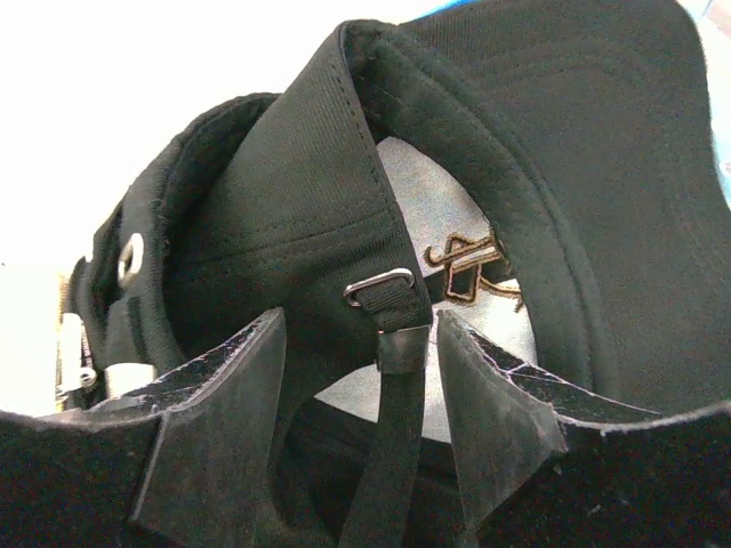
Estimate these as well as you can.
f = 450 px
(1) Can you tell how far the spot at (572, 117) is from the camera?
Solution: 158 mm
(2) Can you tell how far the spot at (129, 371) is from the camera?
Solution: 107 mm
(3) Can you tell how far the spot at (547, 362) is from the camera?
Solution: 172 mm
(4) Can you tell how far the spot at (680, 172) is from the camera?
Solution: 180 mm
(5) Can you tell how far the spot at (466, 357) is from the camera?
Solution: 104 mm
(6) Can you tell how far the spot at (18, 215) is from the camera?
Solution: 417 mm
